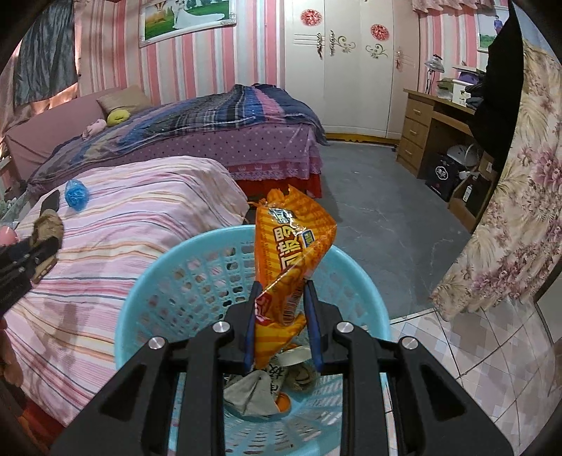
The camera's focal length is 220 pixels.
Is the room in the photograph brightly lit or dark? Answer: The room is brightly lit.
Depth to point [132, 227], please. Tell me briefly. Answer: Around 26.6 cm.
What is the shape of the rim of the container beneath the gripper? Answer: The rim of the container is round.
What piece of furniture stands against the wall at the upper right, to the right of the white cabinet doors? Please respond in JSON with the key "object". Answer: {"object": "desk"}
Who's closer to the camera, the orange snack wrapper located at [292, 246] or the blue plastic basket located at [148, 298]? Tell me briefly. Answer: The nearer one is the orange snack wrapper.
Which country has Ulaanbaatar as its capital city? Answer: Ulaanbaatar is the capital city of Mongolia.
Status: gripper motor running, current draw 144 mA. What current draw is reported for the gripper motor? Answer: The reported current draw is 144 mA.
Quick check: how far is the orange snack wrapper located at [292, 246] from the blue plastic basket located at [148, 298]? Tell me briefly. Answer: Approximately 17.6 cm.
